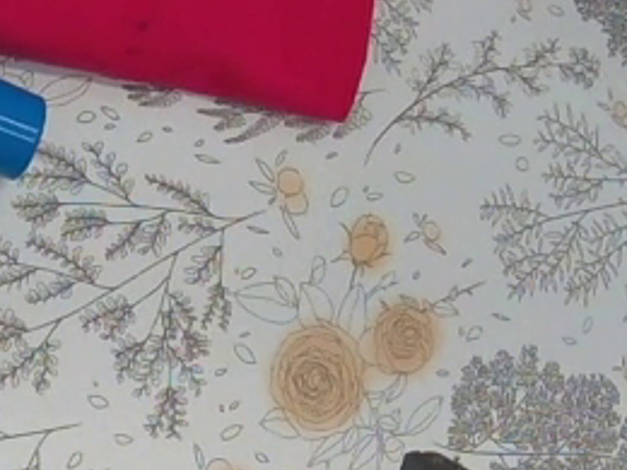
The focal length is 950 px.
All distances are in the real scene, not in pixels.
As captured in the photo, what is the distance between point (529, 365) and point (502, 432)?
0.100 ft

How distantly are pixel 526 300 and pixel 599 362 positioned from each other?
0.151 feet

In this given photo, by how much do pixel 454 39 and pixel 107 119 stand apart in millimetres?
153

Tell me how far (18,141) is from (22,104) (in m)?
0.011

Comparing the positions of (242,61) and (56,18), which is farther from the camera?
(242,61)

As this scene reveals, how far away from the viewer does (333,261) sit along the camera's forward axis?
357 millimetres

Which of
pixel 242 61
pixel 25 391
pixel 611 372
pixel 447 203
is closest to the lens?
pixel 25 391

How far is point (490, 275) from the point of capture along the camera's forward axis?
0.394 metres

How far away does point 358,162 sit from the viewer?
0.368 metres

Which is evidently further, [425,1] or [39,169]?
[425,1]

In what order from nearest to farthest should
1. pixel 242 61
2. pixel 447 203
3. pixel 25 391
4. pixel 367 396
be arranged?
pixel 25 391 < pixel 242 61 < pixel 367 396 < pixel 447 203

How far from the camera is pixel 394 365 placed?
14.33 inches

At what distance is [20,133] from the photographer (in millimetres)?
277

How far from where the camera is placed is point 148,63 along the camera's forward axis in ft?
1.035

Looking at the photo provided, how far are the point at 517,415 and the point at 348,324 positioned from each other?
86 millimetres

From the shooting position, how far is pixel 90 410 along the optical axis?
0.983 feet

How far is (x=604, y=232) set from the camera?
429mm

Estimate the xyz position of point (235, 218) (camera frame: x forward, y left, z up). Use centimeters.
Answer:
(33.8, 2.8, 0.6)

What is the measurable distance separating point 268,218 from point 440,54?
104mm

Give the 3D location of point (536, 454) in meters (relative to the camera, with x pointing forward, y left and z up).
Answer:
(0.394, -0.089, -0.089)

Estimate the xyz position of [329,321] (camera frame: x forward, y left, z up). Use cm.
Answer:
(35.2, -0.5, -3.2)

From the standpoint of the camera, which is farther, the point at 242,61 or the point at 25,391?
the point at 242,61

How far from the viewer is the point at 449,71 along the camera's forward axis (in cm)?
39.8
